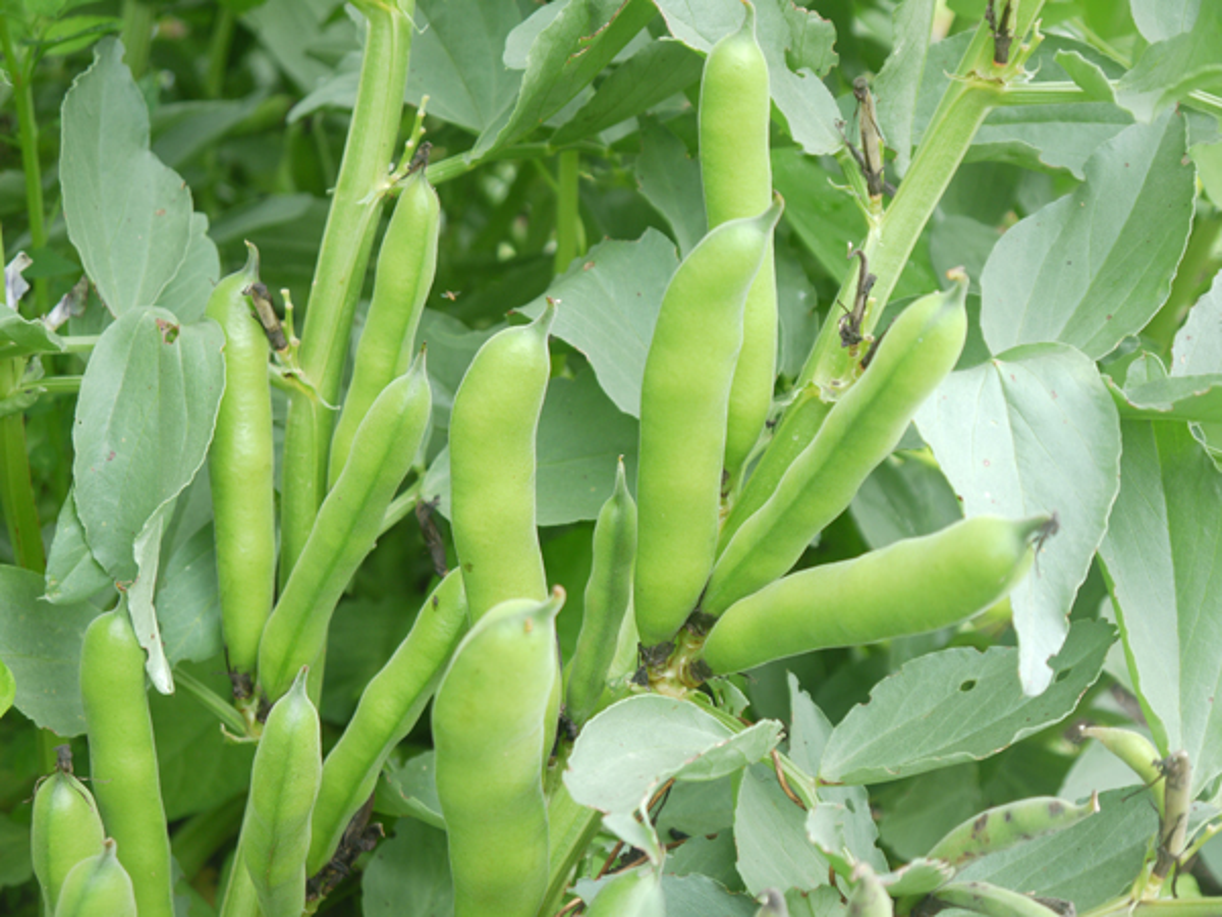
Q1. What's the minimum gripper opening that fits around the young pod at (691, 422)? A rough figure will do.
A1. I'd put it at 2 cm.

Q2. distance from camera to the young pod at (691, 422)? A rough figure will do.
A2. Maybe 39 cm.

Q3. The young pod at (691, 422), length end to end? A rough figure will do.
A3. Around 10 cm long.

